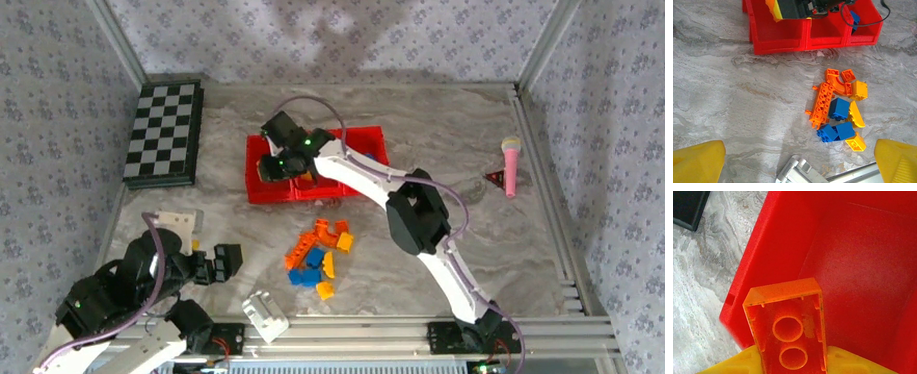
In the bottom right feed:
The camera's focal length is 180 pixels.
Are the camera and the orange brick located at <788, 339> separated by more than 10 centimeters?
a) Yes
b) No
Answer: b)
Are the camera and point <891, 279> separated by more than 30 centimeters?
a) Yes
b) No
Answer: b)
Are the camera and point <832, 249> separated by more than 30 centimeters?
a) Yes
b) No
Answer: b)
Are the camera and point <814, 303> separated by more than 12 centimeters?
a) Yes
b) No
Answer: b)
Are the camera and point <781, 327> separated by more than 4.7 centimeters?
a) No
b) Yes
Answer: b)
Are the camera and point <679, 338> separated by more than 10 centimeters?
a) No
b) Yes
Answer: b)
